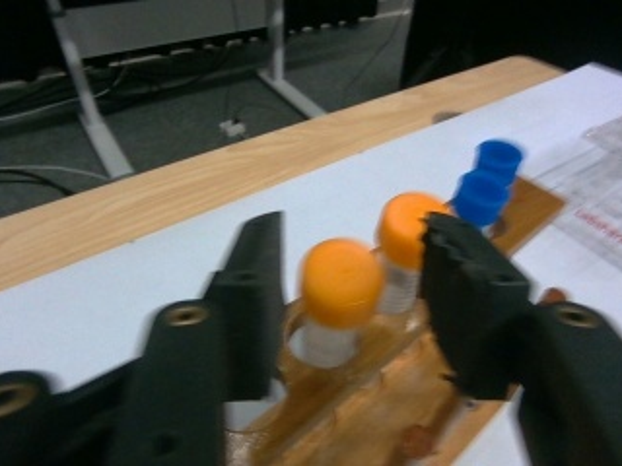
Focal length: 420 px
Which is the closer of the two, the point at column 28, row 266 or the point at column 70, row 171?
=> point at column 28, row 266
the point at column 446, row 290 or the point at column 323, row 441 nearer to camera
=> point at column 446, row 290
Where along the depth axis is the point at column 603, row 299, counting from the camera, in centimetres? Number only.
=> 26.1
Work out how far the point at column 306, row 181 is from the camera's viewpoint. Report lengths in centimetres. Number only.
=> 33.6
